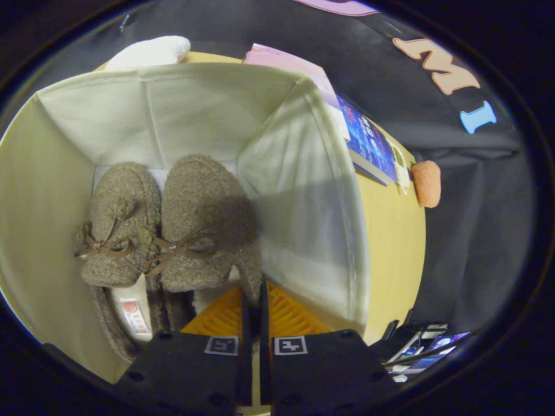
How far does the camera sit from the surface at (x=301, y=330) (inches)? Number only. 3.1
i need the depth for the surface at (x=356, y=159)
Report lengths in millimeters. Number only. 305
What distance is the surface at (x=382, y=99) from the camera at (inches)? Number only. 19.7
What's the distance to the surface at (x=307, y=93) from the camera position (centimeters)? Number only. 9.9
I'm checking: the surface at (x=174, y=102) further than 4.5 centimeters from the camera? Yes
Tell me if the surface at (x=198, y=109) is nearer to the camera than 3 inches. No
